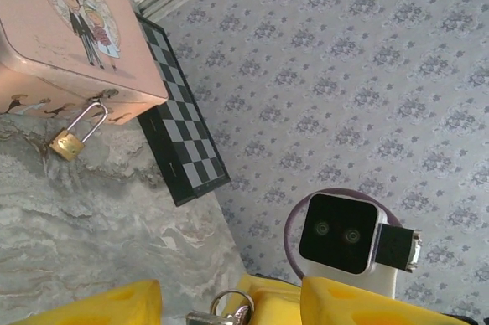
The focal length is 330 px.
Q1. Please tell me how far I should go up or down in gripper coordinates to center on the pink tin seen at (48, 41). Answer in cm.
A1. The up/down move of the end effector in its own frame that lines it up with the pink tin seen at (48, 41) is 5.2 centimetres up.

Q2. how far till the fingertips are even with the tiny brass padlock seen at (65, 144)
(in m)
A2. Approx. 0.257 metres.

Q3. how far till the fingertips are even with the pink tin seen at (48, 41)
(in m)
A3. Approx. 0.237 metres.

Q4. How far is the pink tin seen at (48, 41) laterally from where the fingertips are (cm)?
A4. Estimate: 15.9 centimetres to the left.

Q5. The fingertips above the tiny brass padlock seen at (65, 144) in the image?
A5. No.

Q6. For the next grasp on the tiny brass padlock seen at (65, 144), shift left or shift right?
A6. Left, judging by the image.

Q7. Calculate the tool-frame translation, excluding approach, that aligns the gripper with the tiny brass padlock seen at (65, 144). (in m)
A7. You'd move 0.175 metres to the left and 0.052 metres down.

